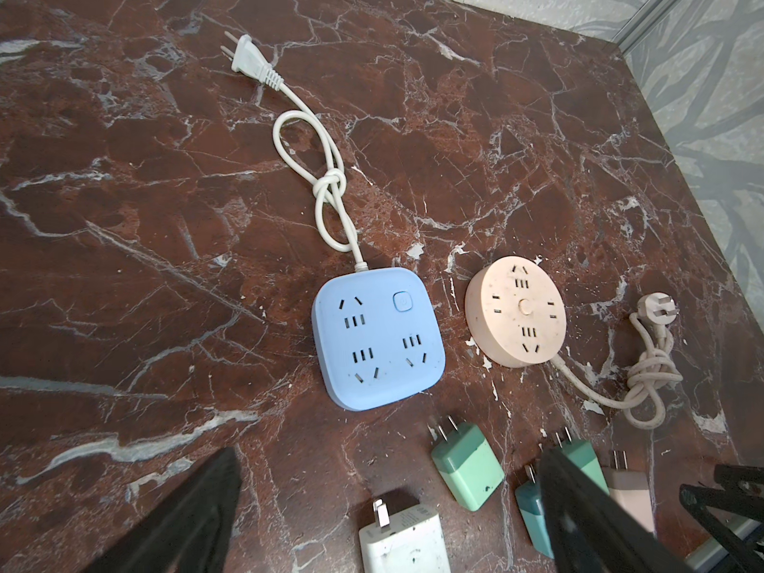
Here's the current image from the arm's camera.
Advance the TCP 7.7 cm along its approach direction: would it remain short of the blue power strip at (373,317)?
yes
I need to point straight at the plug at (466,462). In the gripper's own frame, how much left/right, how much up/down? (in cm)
6 cm right and 14 cm down
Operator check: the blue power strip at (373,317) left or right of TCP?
left
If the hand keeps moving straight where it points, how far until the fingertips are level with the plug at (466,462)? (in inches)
4 in
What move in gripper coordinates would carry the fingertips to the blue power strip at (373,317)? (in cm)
1 cm left, 5 cm down and 16 cm forward
